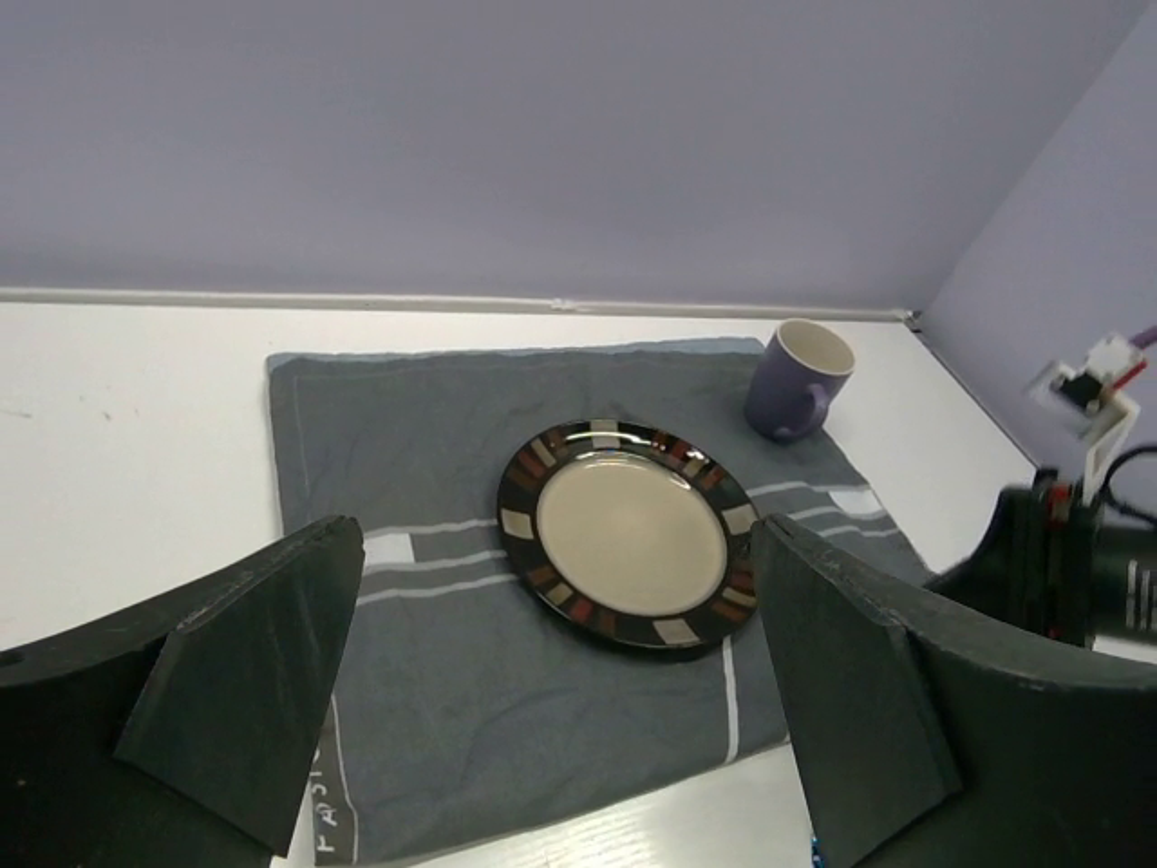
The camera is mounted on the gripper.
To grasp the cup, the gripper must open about 76 mm.
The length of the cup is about 121 mm.
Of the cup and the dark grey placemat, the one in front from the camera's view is the dark grey placemat.
